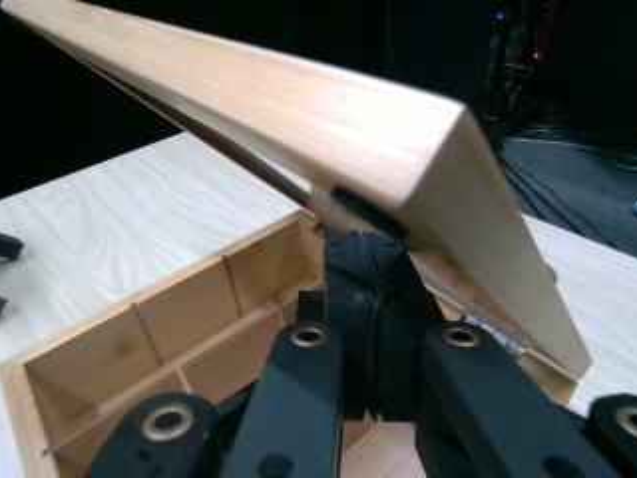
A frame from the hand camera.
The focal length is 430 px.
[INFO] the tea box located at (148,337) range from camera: 30 cm
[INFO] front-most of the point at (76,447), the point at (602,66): the point at (76,447)
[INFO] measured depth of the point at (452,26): 159 cm
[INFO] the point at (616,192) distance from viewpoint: 156 cm
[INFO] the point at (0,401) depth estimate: 33 cm
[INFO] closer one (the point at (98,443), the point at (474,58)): the point at (98,443)
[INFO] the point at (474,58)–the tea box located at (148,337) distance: 170 cm
